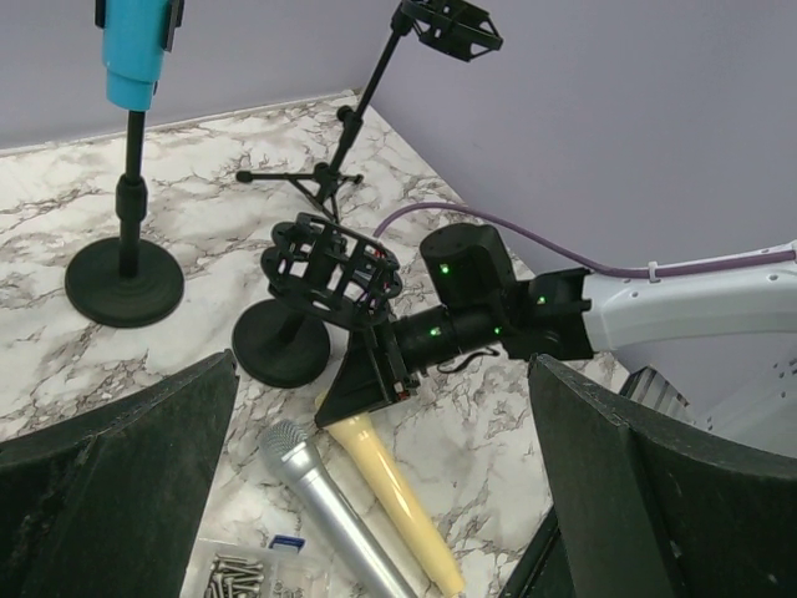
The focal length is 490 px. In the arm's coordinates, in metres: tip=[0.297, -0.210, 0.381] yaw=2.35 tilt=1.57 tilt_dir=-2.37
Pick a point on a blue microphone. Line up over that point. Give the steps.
Blue microphone: at (140, 28)
Going straight down, the gripper lands at: (208, 577)
Gap right in the image ≈ -0.134 m
Gap up in the image ≈ 0.214 m
Image right, in the arm's axes = (cos(yaw), sin(yaw)) = (cos(2.35), sin(2.35)) = (-0.703, 0.711)
Image up, in the arm's axes = (-sin(yaw), cos(yaw)) = (-0.711, -0.703)
Move = gap right × image right + gap up × image up = -0.134 × (-0.703, 0.711) + 0.214 × (-0.711, -0.703) = (-0.058, -0.246) m
Goal = tip + move = (0.297, -0.210) + (-0.058, -0.246) = (0.239, -0.456) m
Distance to move = √((-0.058)² + (-0.246)²) = 0.253 m
Already lined up (within 0.02 m)? 0.253 ≥ 0.02, so no
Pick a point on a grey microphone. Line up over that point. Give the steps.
Grey microphone: at (292, 455)
Going straight down, the gripper lands at: (208, 577)
Gap right in the image ≈ 0.046 m
Gap up in the image ≈ 0.098 m
Image right, in the arm's axes = (cos(yaw), sin(yaw)) = (cos(2.35), sin(2.35)) = (-0.703, 0.711)
Image up, in the arm's axes = (-sin(yaw), cos(yaw)) = (-0.711, -0.703)
Move = gap right × image right + gap up × image up = 0.046 × (-0.703, 0.711) + 0.098 × (-0.711, -0.703) = (-0.102, -0.036) m
Goal = tip + move = (0.297, -0.210) + (-0.102, -0.036) = (0.195, -0.246) m
Distance to move = √((-0.102)² + (-0.036)²) = 0.108 m
Already lined up (within 0.02 m)? 0.108 ≥ 0.02, so no
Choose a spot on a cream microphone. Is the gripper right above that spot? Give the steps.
Cream microphone: at (355, 432)
Going straight down, the gripper lands at: (208, 577)
Gap right in the image ≈ 0.104 m
Gap up in the image ≈ 0.128 m
Image right, in the arm's axes = (cos(yaw), sin(yaw)) = (cos(2.35), sin(2.35)) = (-0.703, 0.711)
Image up, in the arm's axes = (-sin(yaw), cos(yaw)) = (-0.711, -0.703)
Move = gap right × image right + gap up × image up = 0.104 × (-0.703, 0.711) + 0.128 × (-0.711, -0.703) = (-0.164, -0.016) m
Goal = tip + move = (0.297, -0.210) + (-0.164, -0.016) = (0.133, -0.226) m
Distance to move = √((-0.164)² + (-0.016)²) = 0.165 m
Lined up (within 0.02 m)? 0.165 ≥ 0.02, so no
